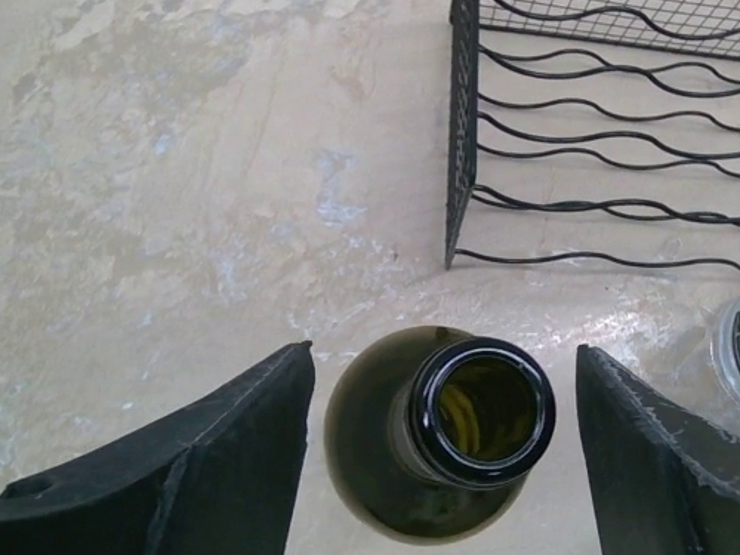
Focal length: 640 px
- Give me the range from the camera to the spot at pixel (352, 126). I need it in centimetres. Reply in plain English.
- The distance from the camera to the spot at pixel (352, 126) is 45 cm.
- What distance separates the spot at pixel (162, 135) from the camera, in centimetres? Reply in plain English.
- From where the picture was taken, the spot at pixel (162, 135) is about 45 cm away.
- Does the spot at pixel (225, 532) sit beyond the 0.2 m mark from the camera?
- No.
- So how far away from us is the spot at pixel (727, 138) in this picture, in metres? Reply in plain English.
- In camera coordinates, the spot at pixel (727, 138) has a depth of 0.45 m.
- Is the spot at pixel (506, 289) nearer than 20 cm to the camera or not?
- No.
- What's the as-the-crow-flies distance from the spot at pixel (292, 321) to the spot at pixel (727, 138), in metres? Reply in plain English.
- The distance from the spot at pixel (292, 321) to the spot at pixel (727, 138) is 0.35 m.
